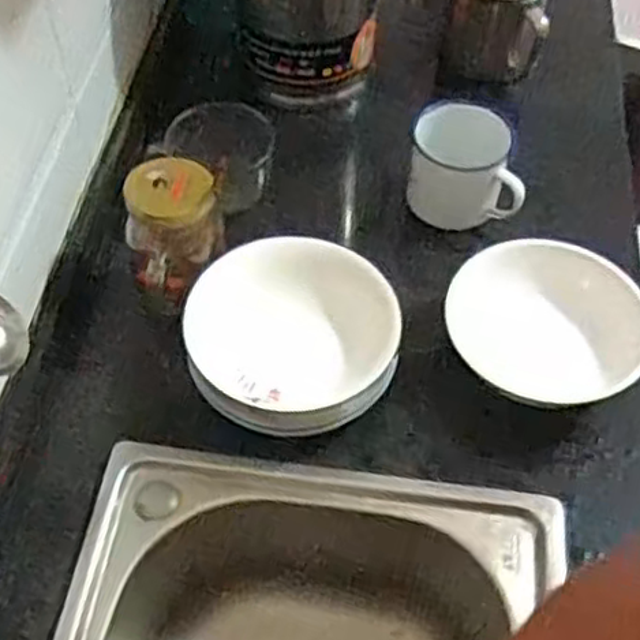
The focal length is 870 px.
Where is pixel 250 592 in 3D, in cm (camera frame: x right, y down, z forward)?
(-6.2, 24.2, 76.7)

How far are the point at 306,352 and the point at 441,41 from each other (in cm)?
43.5

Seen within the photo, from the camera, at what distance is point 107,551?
2.178 feet

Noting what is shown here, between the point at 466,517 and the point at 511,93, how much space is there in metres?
0.547

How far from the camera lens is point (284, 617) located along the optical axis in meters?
0.770

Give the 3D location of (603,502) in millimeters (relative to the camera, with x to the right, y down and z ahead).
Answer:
(221, 143, 684)

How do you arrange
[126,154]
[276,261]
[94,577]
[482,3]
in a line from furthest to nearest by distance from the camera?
[482,3] > [126,154] > [276,261] > [94,577]

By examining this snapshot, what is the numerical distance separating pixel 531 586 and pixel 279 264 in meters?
0.318

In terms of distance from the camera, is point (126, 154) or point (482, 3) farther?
point (482, 3)

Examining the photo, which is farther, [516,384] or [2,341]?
[516,384]

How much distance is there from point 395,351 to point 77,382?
0.870 feet

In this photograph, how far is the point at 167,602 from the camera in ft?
2.498

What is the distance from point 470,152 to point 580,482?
12.18 inches

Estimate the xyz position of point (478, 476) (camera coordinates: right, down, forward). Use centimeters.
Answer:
(12.9, 12.8, 71.3)

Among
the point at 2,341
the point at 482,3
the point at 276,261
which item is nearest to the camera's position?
the point at 2,341

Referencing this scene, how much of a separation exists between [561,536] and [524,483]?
0.068 m

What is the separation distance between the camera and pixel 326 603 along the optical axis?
2.520 ft

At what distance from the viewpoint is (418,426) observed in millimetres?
729

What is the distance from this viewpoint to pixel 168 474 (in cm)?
68.0

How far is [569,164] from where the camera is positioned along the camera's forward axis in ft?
3.609

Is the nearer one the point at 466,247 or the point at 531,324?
the point at 531,324

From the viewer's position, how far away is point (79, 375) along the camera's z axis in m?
0.726

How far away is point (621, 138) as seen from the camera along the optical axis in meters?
1.069
